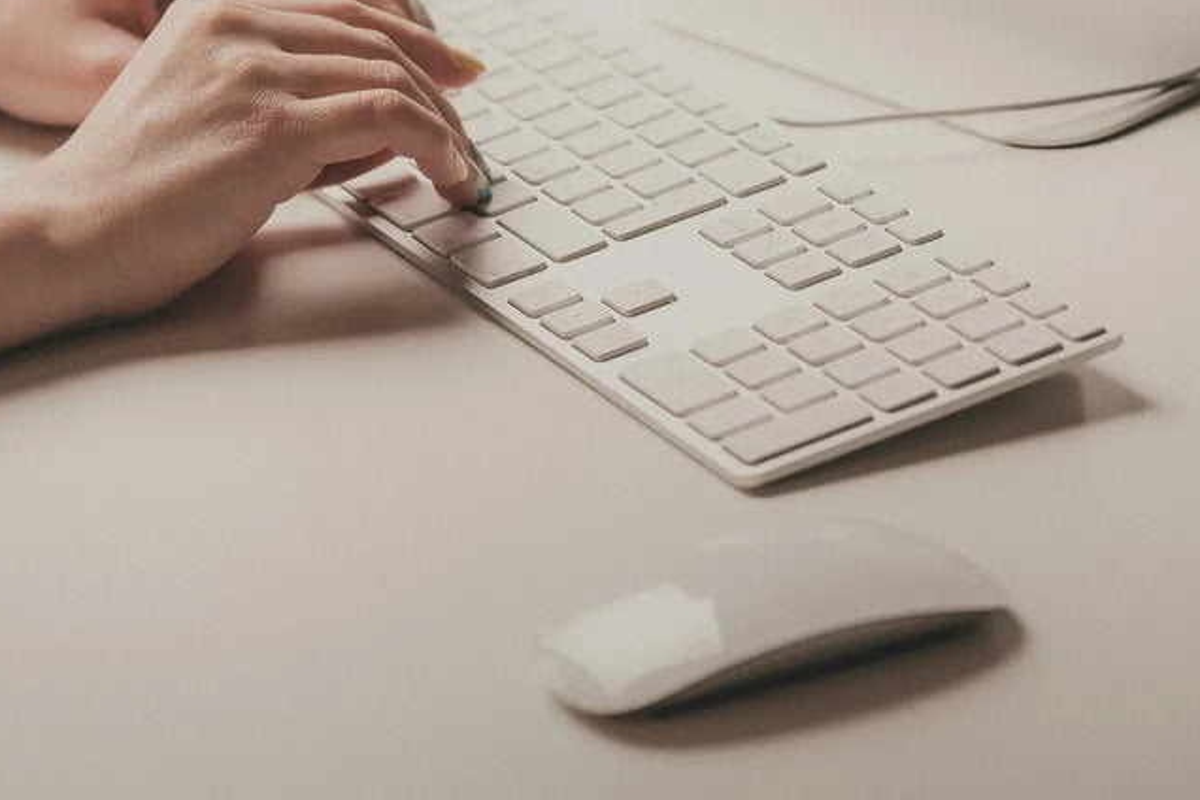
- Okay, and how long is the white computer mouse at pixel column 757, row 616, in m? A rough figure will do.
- Roughly 0.11 m.
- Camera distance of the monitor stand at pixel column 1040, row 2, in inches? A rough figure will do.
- Roughly 44 in.
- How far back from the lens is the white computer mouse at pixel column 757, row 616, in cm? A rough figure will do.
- Roughly 77 cm.
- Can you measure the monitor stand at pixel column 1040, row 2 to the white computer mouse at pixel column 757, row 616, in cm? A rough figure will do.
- Roughly 41 cm.
